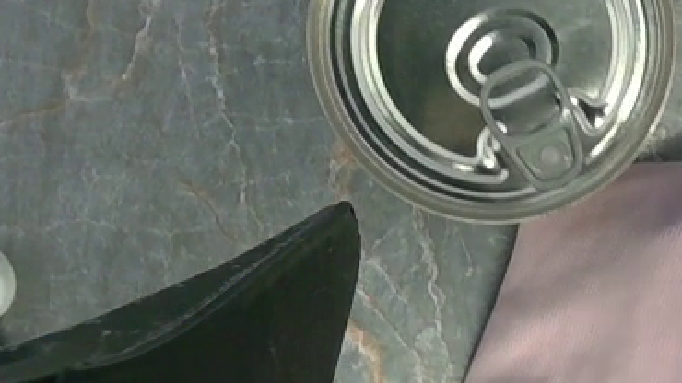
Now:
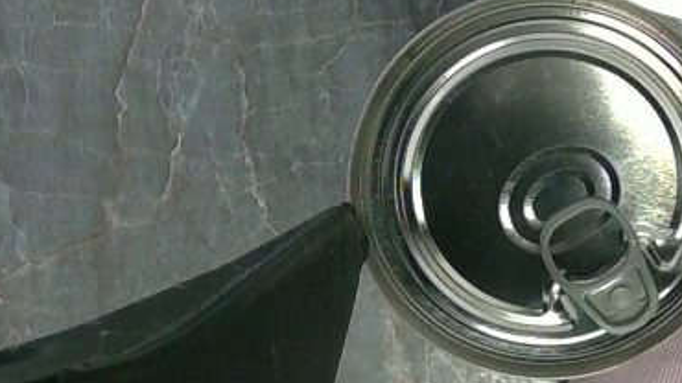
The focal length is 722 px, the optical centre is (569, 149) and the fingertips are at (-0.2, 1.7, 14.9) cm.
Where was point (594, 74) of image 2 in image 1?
out of view
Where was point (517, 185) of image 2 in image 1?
[465, 38]
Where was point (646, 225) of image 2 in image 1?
[579, 90]
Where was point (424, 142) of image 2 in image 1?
out of view
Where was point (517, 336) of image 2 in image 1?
[448, 181]
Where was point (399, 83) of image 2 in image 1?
out of view
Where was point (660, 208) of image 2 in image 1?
[593, 77]
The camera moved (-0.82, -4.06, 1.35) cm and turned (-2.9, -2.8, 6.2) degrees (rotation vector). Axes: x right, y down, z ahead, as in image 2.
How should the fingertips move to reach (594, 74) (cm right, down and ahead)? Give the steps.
In image 1: out of view, so can't triangulate
Estimated depth ≈ 15.2 cm
Right of the camera = (x - centre x) * depth / focal length = (594 - 569) * 15.2 / 722 = 0.5 cm
Down from the camera = (y - centre y) * depth / focal length = (74 - 149) * 15.2 / 722 = -1.6 cm
From the fingertips = (right, down, depth) - fingertips = (0.5, -1.6, 15.2) - (-0.2, 1.7, 14.9) = (0.7, -3.3, 0.3) cm
Between the fingers? no
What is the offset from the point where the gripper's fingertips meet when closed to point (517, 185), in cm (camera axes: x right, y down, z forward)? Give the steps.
In image 1: (465, 38)
Lens distortion: small
With the camera's turn undone = (465, 38) rotated by (2.9, 2.8, -6.2) degrees = (487, 11)
Disparity in y = 11 - 185 = -174 px
Pixels from centre = 11 - 149 = -138 px
Depth = (focal length * move down - pixels from centre * move ahead) / disparity = (722 * (-4.06) - (-138) * 1.35) / (-174) = (-2931.32 - (-186.3)) / (-174) = -2745.02 / (-174) = 15.8 cm
Right of the camera = (x - centre x) * depth / focal length = (517 - 569) * 15.8 / 722 = -1.1 cm
Down from the camera = (y - centre y) * depth / focal length = (185 - 149) * 15.8 / 722 = 0.8 cm
From the fingertips = (right, down, depth) - fingertips = (-1.1, 0.8, 15.8) - (-0.2, 1.7, 14.9) = (-0.9, -0.9, 0.9) cm
Between the fingers? maybe
